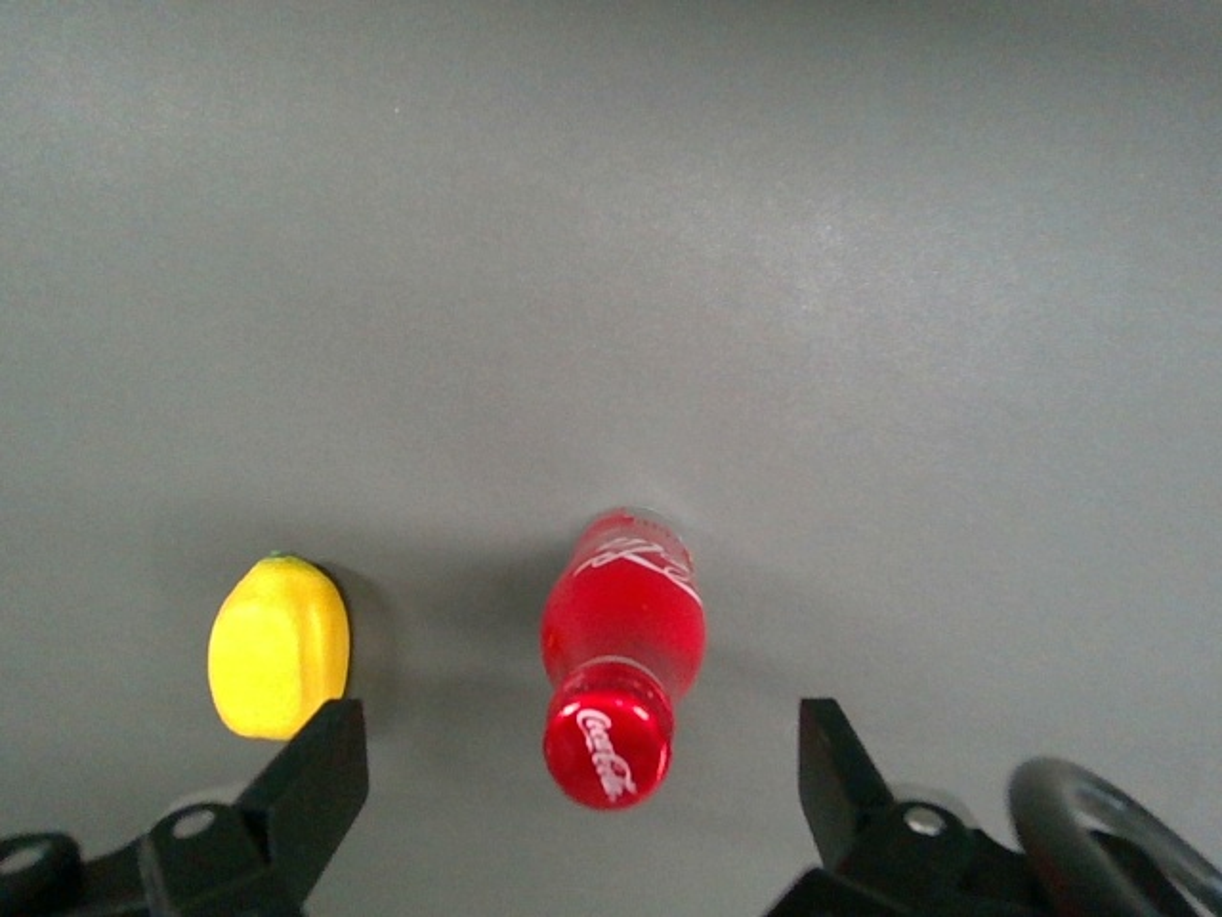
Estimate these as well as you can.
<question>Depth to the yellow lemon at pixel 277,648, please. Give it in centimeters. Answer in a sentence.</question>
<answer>The estimated depth of the yellow lemon at pixel 277,648 from the camera is 29 cm.</answer>
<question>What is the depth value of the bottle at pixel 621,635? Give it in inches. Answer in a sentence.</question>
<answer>The range from the camera to the bottle at pixel 621,635 is 7 in.</answer>
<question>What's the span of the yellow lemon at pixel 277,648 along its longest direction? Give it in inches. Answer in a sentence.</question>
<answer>The object referred to as the yellow lemon at pixel 277,648 is roughly 3 in long.</answer>
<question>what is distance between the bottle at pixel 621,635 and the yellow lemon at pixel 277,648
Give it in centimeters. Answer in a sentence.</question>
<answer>The straight-line distance between the bottle at pixel 621,635 and the yellow lemon at pixel 277,648 is 19 cm.</answer>
